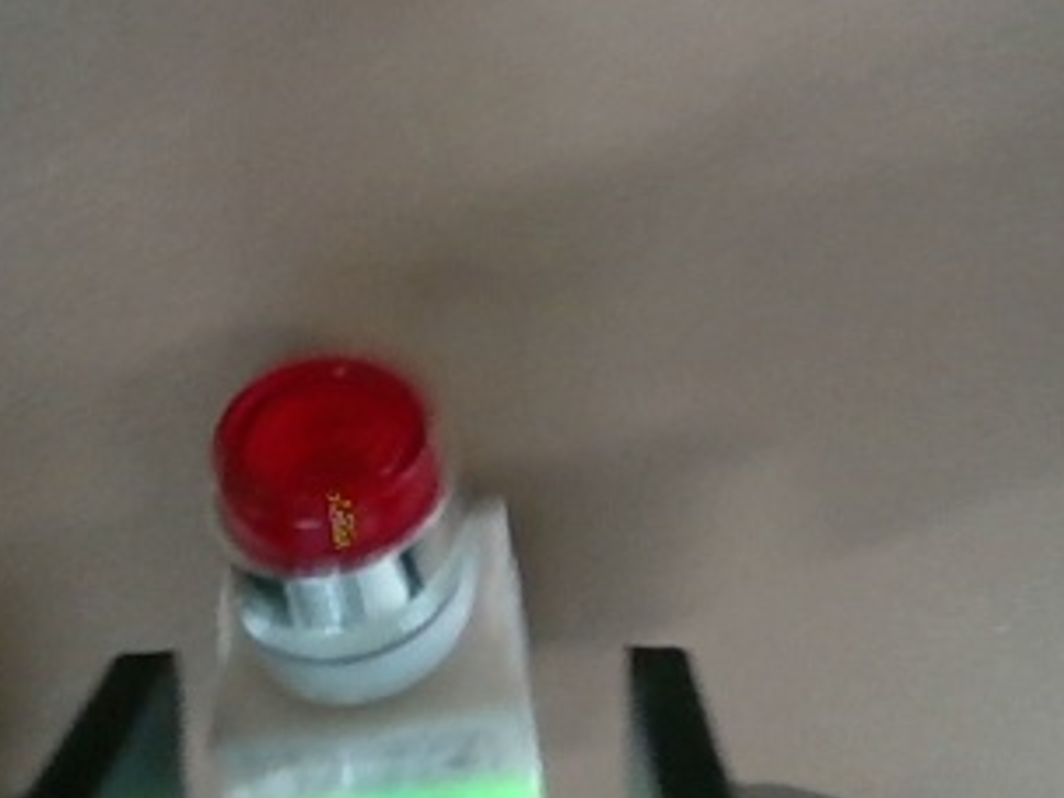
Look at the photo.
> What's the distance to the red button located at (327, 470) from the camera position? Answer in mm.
Approximately 150 mm.
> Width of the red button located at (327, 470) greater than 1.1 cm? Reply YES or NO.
YES
